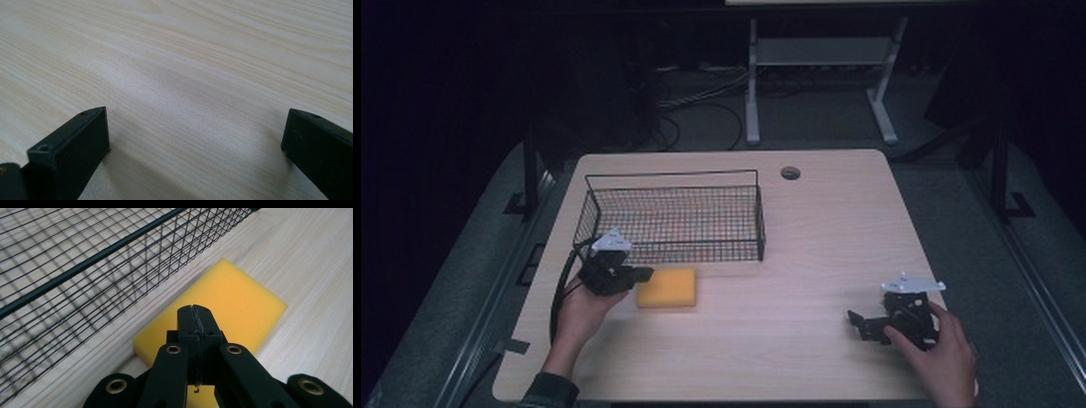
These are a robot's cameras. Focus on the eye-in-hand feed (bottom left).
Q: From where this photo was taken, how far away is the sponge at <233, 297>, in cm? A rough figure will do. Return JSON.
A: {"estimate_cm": 15}
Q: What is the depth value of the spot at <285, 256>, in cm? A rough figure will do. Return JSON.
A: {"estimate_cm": 21}
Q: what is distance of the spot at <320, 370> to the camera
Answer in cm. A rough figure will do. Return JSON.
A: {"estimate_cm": 16}
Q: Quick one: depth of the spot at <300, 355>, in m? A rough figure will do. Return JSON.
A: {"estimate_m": 0.16}
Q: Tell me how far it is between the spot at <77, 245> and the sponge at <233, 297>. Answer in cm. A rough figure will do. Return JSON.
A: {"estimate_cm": 16}
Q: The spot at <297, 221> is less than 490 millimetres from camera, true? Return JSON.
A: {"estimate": true}
